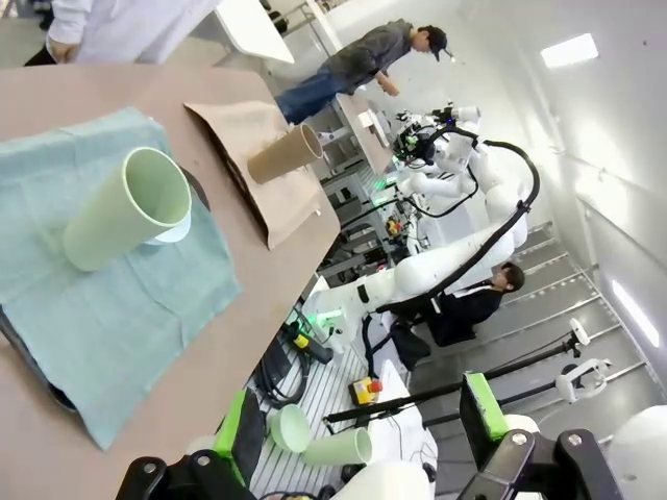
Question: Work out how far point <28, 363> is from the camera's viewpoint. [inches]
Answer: About 10.6 in.

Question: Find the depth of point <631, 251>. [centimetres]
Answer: About 305.0 cm.

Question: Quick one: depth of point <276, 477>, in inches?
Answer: About 29.0 in.

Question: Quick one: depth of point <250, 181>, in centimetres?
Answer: About 82.8 cm.

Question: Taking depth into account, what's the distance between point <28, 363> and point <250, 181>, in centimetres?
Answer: About 62.9 cm.

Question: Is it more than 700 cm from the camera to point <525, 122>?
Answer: No.

